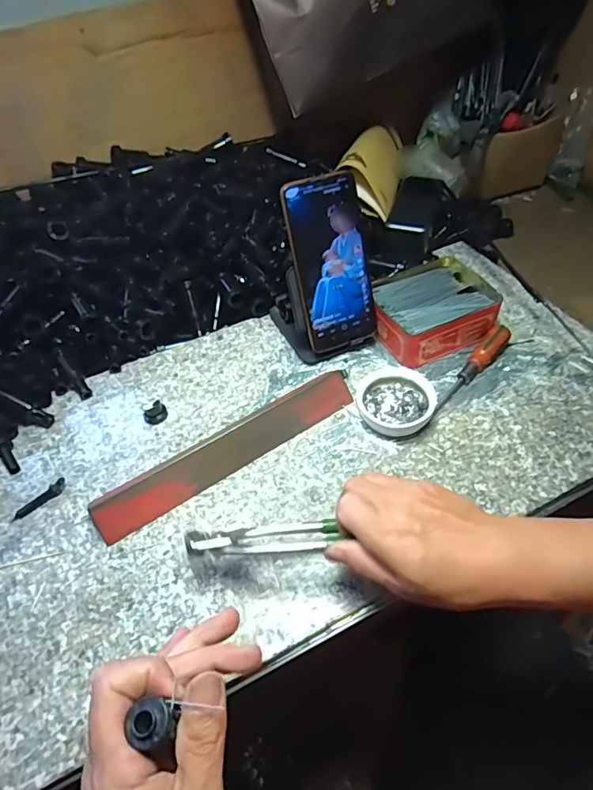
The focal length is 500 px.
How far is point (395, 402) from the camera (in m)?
0.467
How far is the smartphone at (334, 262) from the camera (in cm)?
49.8
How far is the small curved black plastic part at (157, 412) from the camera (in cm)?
50.0
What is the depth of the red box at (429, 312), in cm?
54.9
